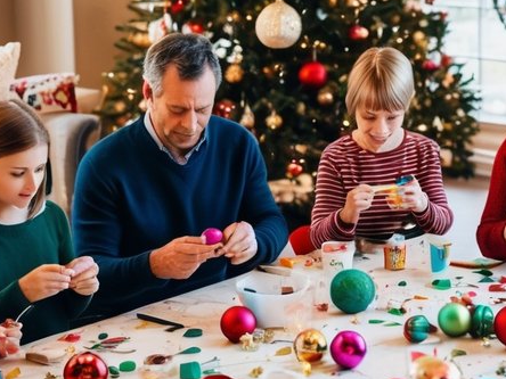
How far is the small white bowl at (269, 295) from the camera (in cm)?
213.5
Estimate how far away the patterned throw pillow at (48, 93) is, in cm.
452.3
